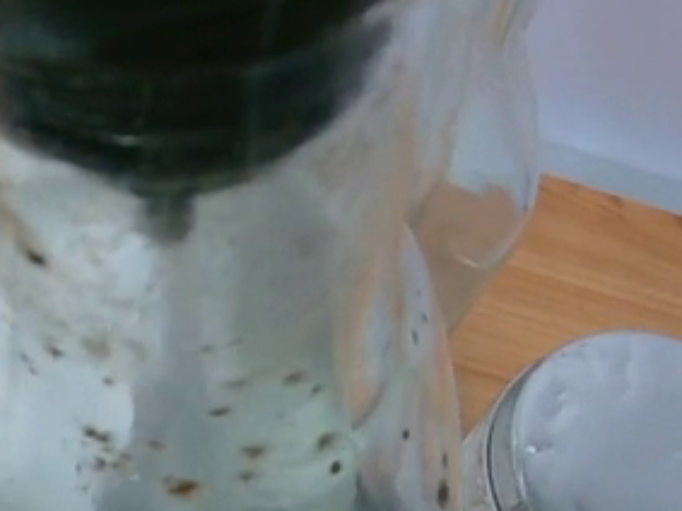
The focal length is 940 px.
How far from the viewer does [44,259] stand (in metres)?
0.061

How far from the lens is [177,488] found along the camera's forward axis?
0.233 feet

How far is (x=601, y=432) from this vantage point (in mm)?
191

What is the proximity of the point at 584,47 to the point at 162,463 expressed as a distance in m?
0.355

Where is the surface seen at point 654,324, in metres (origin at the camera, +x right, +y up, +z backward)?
(0.119, -0.028, -0.383)

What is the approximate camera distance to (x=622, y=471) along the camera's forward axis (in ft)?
0.615

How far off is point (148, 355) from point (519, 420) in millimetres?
137

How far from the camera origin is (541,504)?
0.596 feet

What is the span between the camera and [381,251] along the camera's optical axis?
70mm

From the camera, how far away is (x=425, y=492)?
0.084m

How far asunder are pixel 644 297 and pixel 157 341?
1.148 ft

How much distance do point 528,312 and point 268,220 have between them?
0.326 meters

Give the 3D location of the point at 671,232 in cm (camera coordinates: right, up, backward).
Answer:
(13.2, 0.8, -40.7)

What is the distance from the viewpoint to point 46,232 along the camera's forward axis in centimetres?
5.9

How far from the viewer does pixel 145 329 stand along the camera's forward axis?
6.4 cm

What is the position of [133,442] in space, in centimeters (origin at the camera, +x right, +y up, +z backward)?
(-1.6, -1.4, -6.9)

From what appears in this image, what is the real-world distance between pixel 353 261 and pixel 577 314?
325 millimetres
